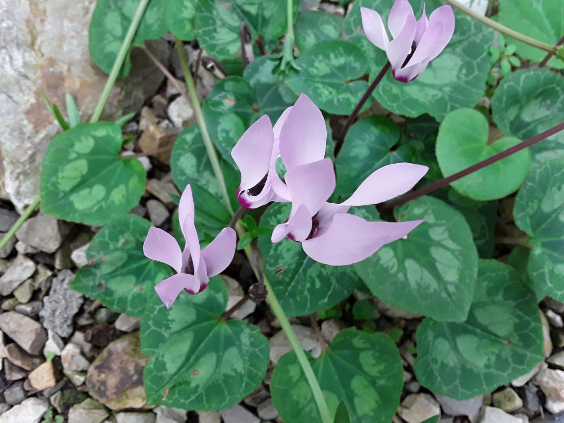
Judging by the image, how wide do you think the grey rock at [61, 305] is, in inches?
0.7 inches
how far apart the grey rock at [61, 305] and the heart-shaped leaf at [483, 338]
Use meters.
0.197 meters
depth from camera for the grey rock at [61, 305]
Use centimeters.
26.3 centimeters
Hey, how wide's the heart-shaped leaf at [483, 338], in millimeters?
49 millimeters
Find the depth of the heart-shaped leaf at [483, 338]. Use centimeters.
24.4 centimeters
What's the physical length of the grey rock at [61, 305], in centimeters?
3.1 centimeters
